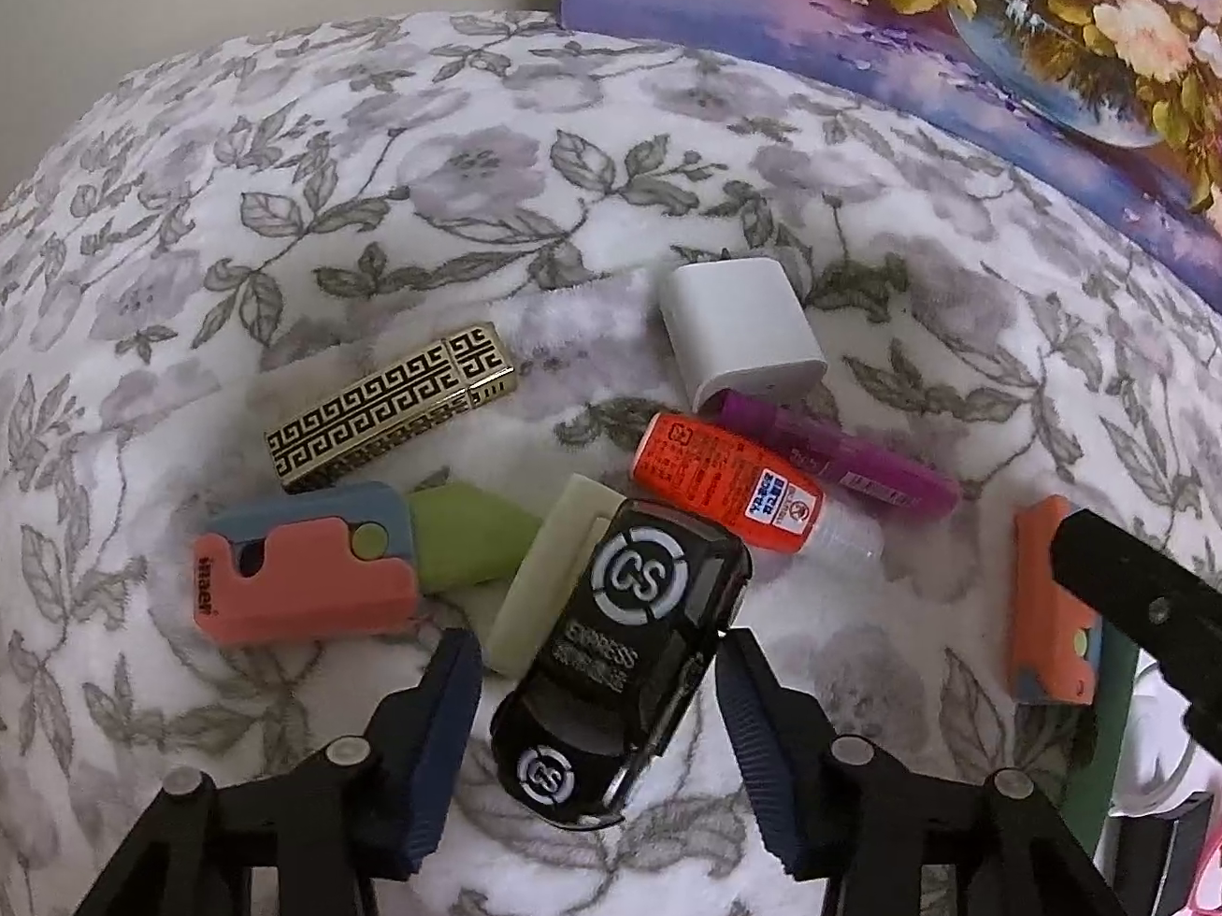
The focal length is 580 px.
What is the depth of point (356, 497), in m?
0.148
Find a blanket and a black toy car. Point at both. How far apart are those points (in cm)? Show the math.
Blanket: at (503, 135), depth ≈ 22.8 cm
Black toy car: at (625, 667), depth ≈ 10.0 cm
Difference across the image ≈ 20.5 cm
Depth difference = 22.8 - 10.0 = 12.8 cm
Distance = √(difference across the image² + depth difference²) = √(20.5² + 12.8²) = 24.2 cm
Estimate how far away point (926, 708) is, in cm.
14.6
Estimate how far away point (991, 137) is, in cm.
24.1
